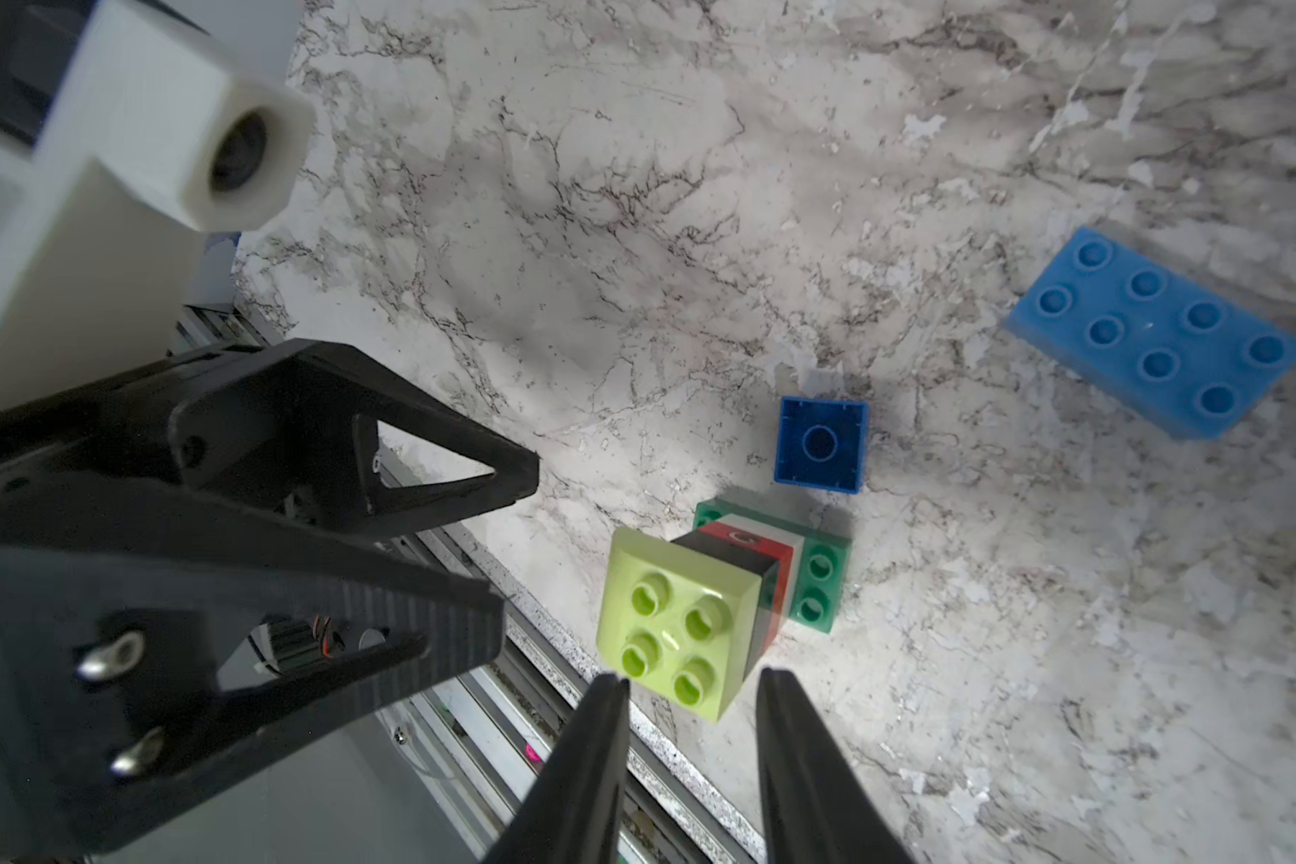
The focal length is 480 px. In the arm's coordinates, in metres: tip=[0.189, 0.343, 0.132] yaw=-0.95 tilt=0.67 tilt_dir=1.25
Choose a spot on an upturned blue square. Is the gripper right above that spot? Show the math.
Upturned blue square: pixel (823, 445)
Spot straight below the gripper: (735, 648)
Gap right in the image ≈ 0.012 m
Gap up in the image ≈ 0.051 m
Image right, in the arm's axes = (cos(yaw), sin(yaw)) = (cos(-0.95), sin(-0.95)) = (0.582, -0.813)
Image up, in the arm's axes = (-sin(yaw), cos(yaw)) = (0.813, 0.582)
Move = gap right * image right + gap up * image up = 0.012 * (0.582, -0.813) + 0.051 * (0.813, 0.582) = (0.048, 0.020) m
Target = tip + move = (0.189, 0.343) + (0.048, 0.020) = (0.237, 0.363) m
Distance to move = sqrt(0.048^2 + 0.020^2) = 0.052 m
Lined up (within 0.02 m)? 0.052 >= 0.02, so no
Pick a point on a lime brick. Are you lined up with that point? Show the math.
Lime brick: pixel (682, 621)
Spot straight below the gripper: (735, 648)
Gap right in the image ≈ -0.012 m
Gap up in the image ≈ 0.007 m
Image right, in the arm's axes = (cos(yaw), sin(yaw)) = (cos(-0.95), sin(-0.95)) = (0.582, -0.813)
Image up, in the arm's axes = (-sin(yaw), cos(yaw)) = (0.813, 0.582)
Move = gap right * image right + gap up * image up = -0.012 * (0.582, -0.813) + 0.007 * (0.813, 0.582) = (-0.001, 0.014) m
Target = tip + move = (0.189, 0.343) + (-0.001, 0.014) = (0.188, 0.357) m
Distance to move = sqrt((-0.001)^2 + 0.014^2) = 0.014 m
Lined up (within 0.02 m)? 0.014 < 0.02, so yes
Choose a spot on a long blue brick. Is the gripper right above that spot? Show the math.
Long blue brick: pixel (1155, 333)
Spot straight below the gripper: (735, 648)
Gap right in the image ≈ 0.110 m
Gap up in the image ≈ 0.081 m
Image right, in the arm's axes = (cos(yaw), sin(yaw)) = (cos(-0.95), sin(-0.95)) = (0.582, -0.813)
Image up, in the arm's axes = (-sin(yaw), cos(yaw)) = (0.813, 0.582)
Move = gap right * image right + gap up * image up = 0.110 * (0.582, -0.813) + 0.081 * (0.813, 0.582) = (0.130, -0.042) m
Target = tip + move = (0.189, 0.343) + (0.130, -0.042) = (0.319, 0.301) m
Distance to move = sqrt(0.130^2 + (-0.042)^2) = 0.137 m
Lined up (within 0.02 m)? 0.137 >= 0.02, so no
